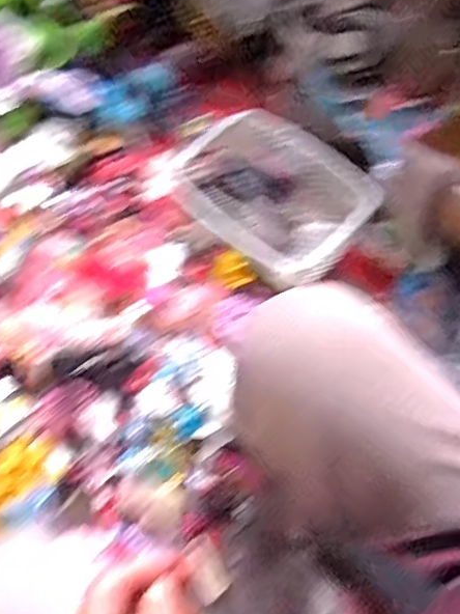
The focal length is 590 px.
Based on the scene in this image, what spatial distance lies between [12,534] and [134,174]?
59.0 centimetres

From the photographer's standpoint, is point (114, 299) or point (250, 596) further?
point (114, 299)

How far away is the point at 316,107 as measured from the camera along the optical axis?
38.10 inches

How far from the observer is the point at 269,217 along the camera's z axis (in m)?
0.971

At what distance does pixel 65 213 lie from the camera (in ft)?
3.293

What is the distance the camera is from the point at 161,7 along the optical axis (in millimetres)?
1160

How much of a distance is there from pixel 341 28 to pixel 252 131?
0.208m

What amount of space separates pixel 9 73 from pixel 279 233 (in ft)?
1.621

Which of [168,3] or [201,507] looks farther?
[168,3]

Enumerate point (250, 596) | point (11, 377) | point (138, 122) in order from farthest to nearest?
point (138, 122) > point (11, 377) > point (250, 596)

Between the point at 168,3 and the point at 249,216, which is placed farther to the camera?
the point at 168,3

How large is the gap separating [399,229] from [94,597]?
2.360 ft

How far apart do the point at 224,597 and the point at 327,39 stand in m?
0.831

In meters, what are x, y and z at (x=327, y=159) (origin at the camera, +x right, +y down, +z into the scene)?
(0.160, -0.238, 0.958)

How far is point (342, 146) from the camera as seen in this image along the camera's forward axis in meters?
0.992

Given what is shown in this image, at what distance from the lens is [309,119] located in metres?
0.984

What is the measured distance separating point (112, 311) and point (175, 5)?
26.09 inches

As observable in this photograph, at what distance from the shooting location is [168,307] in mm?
877

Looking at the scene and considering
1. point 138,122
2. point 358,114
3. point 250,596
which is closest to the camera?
point 250,596

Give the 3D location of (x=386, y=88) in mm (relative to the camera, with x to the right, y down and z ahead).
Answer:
(247, -341, 928)

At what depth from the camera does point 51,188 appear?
1.006 metres

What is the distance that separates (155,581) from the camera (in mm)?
311

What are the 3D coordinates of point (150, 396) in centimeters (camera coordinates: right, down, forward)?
(-10.6, 12.2, 80.2)
